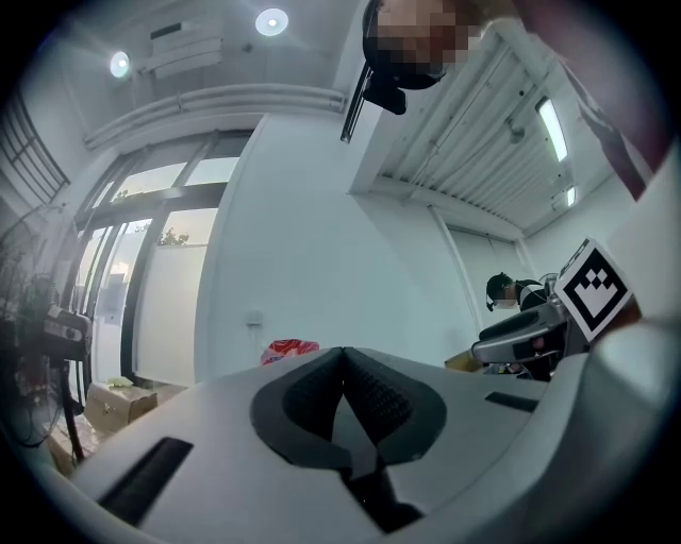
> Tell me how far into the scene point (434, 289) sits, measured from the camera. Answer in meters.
~1.401 m
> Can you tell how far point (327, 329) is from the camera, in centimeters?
~101.0 cm
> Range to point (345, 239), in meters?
~1.335 m
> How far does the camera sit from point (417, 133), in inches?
~50.4 in
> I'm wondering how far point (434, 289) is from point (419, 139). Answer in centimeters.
~159.8 cm
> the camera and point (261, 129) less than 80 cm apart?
no
